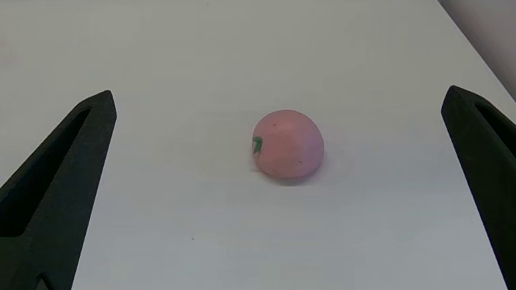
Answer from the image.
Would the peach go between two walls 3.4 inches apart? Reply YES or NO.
YES.

